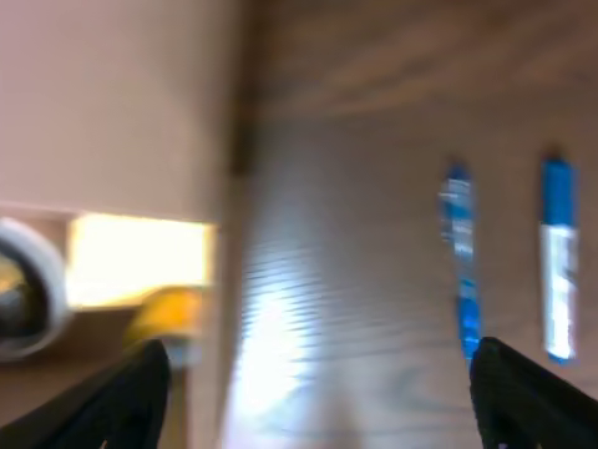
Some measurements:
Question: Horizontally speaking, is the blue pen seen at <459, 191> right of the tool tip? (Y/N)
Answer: Y

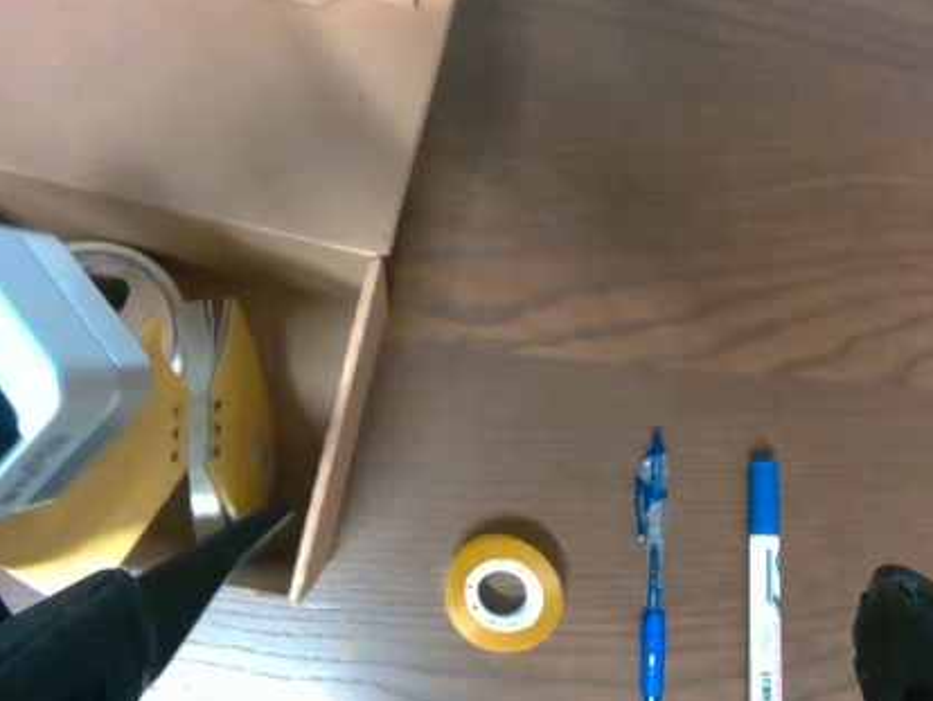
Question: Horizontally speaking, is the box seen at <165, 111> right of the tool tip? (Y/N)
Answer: N

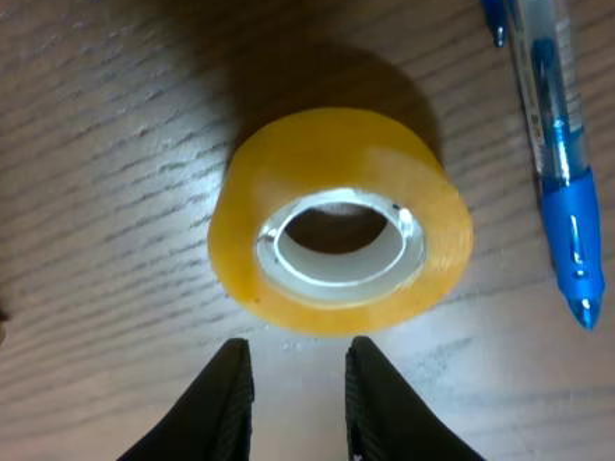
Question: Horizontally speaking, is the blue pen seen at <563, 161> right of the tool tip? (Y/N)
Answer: Y

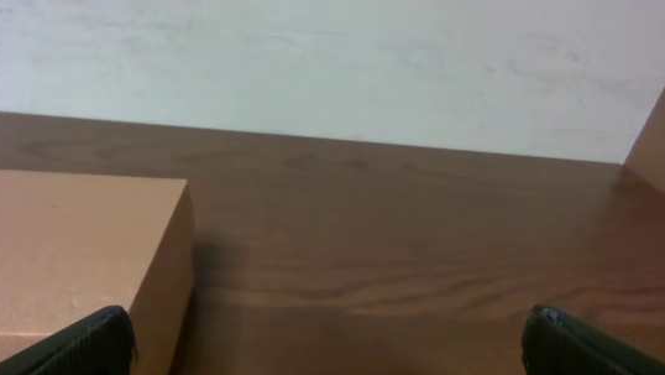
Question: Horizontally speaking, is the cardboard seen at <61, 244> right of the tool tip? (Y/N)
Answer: N

